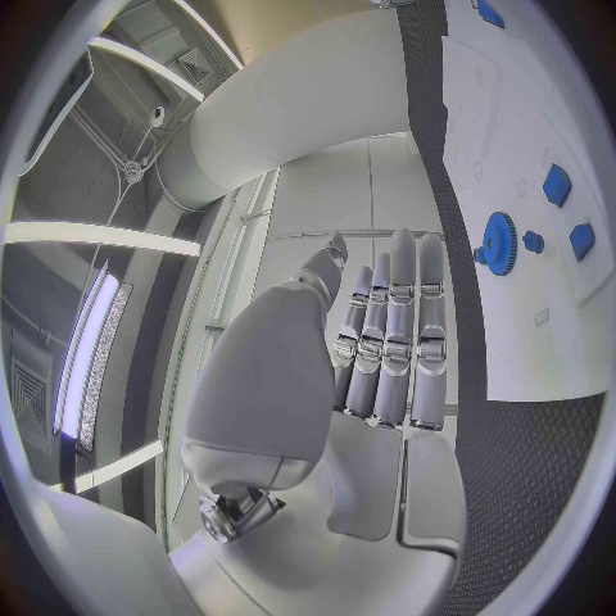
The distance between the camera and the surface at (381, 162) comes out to 1.25 metres.
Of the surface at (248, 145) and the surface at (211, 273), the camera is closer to the surface at (248, 145).
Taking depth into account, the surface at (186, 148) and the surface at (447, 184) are 1.88 metres apart.
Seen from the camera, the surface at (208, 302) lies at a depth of 1.61 metres.
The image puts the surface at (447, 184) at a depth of 0.27 metres.
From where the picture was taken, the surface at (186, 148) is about 1.08 metres away.
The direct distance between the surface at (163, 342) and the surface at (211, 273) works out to 0.73 metres.
